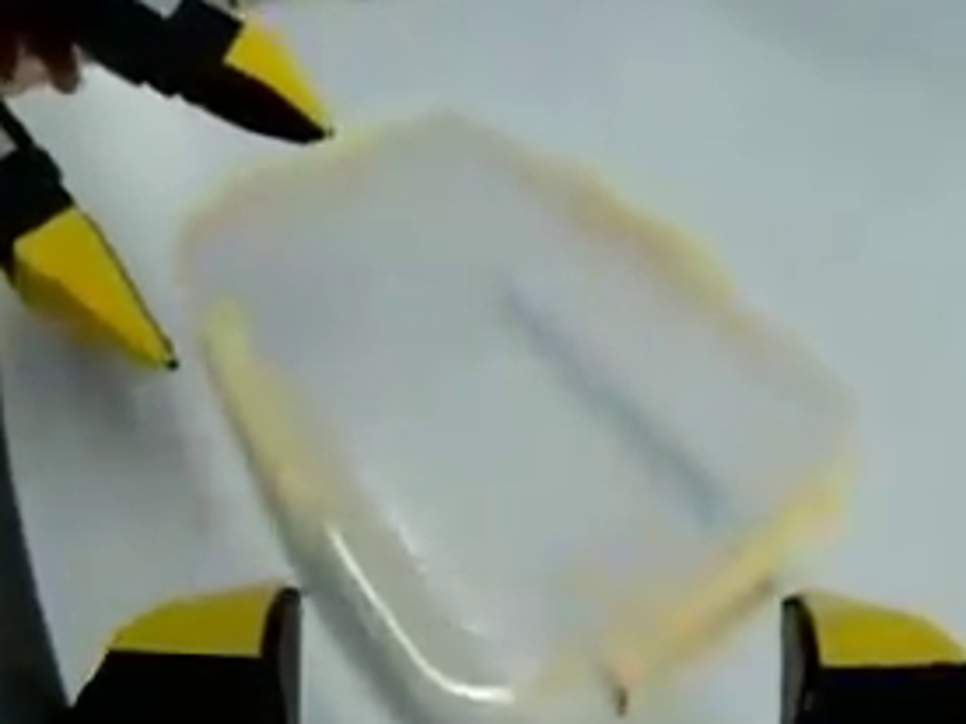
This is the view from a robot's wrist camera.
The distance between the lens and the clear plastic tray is 227 mm.
